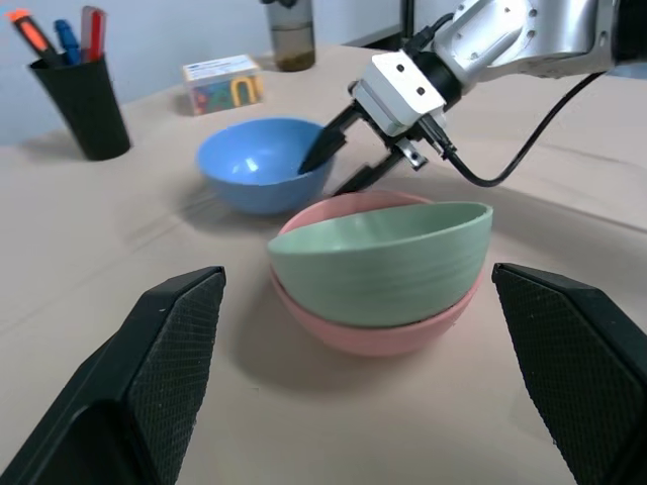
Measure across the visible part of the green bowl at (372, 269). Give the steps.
Physical span: about 11.0 cm
Edges: (282, 284), (486, 252)
Span in the image = sqrt((486 - 282)^2 + (284 - 252)^2) = 206 px
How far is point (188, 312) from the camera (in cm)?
7.8
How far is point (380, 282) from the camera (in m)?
0.188
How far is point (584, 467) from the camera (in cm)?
6.8
